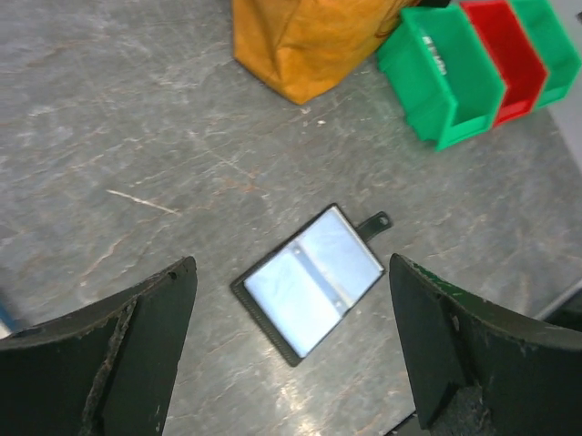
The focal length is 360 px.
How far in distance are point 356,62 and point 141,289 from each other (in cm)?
43.6

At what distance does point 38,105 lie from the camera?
0.332m

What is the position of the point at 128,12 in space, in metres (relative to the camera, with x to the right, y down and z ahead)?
(-0.177, -0.225, 0.390)

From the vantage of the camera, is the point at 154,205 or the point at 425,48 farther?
the point at 425,48

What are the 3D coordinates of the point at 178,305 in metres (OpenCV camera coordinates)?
(-0.039, 0.031, 0.125)

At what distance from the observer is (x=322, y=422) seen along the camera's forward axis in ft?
1.148

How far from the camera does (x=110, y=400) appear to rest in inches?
3.17

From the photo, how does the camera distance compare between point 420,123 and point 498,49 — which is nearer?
point 420,123

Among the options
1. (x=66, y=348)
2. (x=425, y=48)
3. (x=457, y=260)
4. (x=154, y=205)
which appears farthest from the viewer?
(x=457, y=260)

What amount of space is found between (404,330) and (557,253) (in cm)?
57.7

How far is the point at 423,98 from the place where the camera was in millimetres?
469

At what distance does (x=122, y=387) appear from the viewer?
0.086 meters

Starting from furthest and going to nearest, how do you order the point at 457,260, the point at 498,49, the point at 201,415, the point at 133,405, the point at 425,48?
the point at 498,49
the point at 457,260
the point at 425,48
the point at 201,415
the point at 133,405

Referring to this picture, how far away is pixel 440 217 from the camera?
481 mm

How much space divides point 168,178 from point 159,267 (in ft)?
0.291

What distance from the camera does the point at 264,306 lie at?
0.351 meters

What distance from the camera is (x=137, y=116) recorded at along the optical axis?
36.3 cm

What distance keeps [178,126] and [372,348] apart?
319mm

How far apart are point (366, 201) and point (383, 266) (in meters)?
0.082

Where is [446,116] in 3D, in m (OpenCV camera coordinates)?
(0.197, -0.128, 0.445)

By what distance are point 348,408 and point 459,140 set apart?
37.1 centimetres

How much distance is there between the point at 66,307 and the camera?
0.977 feet

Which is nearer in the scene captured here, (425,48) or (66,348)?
(66,348)
